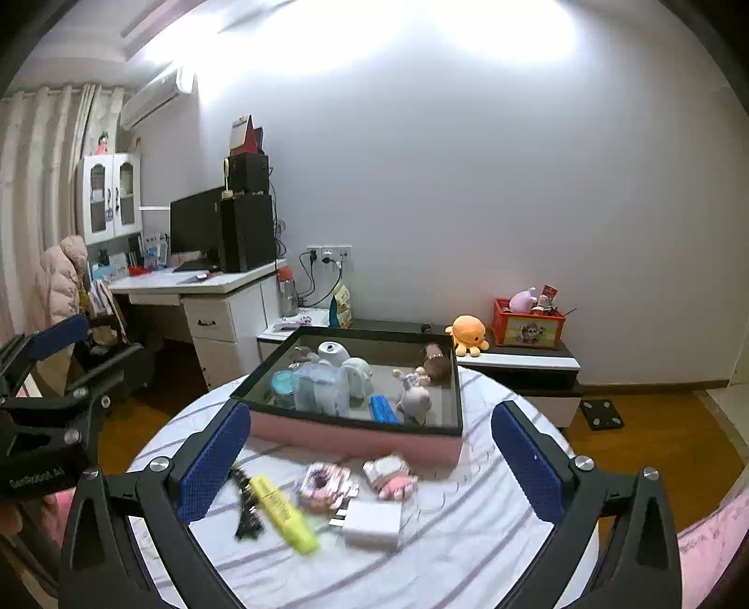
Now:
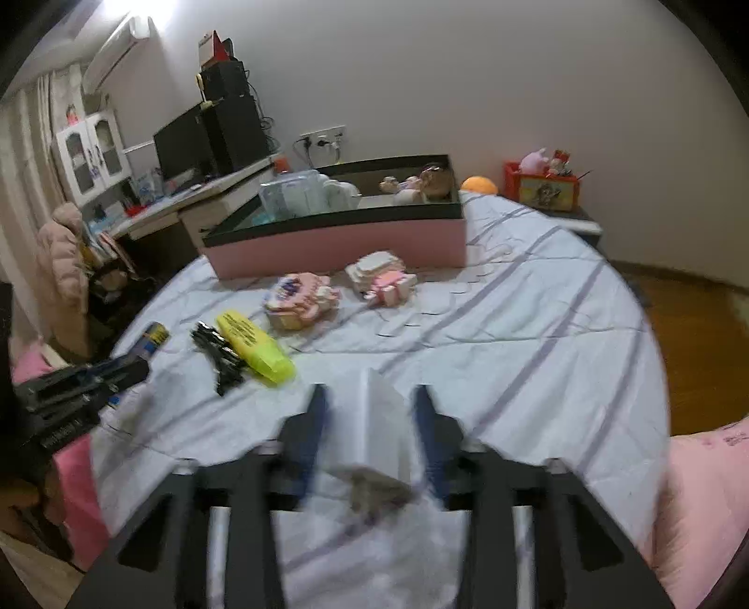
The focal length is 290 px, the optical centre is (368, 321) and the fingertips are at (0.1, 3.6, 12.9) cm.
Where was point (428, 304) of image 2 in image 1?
[425, 502]
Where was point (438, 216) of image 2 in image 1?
[441, 434]
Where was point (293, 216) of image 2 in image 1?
[321, 411]
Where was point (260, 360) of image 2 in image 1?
[294, 536]
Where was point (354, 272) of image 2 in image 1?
[371, 472]
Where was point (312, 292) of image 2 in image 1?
[337, 488]
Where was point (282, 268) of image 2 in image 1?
[304, 443]
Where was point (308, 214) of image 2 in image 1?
[335, 413]
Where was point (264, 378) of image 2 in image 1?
[296, 548]
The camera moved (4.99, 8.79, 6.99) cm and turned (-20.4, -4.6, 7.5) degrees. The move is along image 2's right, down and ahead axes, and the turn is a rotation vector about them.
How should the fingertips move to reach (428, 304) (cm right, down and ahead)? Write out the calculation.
In image 1: (425, 502)
Lens distortion: too large to triangulate
Estimated depth ≈ 21.2 cm
Right of the camera = (x - centre x) * depth / focal length = (428 - 368) * 21.2 / 290 = 4.4 cm
Down from the camera = (y - centre y) * depth / focal length = (304 - 321) * 21.2 / 290 = -1.2 cm
Offset = (right, down, depth) - fingertips = (4.4, -1.2, 21.2) - (0.1, 3.6, 12.9) = (4.3, -4.8, 8.3) cm
Between the fingers? no
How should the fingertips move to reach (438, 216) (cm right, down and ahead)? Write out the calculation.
In image 1: (441, 434)
Lens distortion: too large to triangulate
Estimated depth ≈ 21.7 cm
Right of the camera ≈ 5.6 cm
Down from the camera ≈ -8.5 cm
Offset = (right, down, depth) - fingertips = (5.6, -8.5, 21.7) - (0.1, 3.6, 12.9) = (5.5, -12.1, 8.8) cm
Between the fingers? no
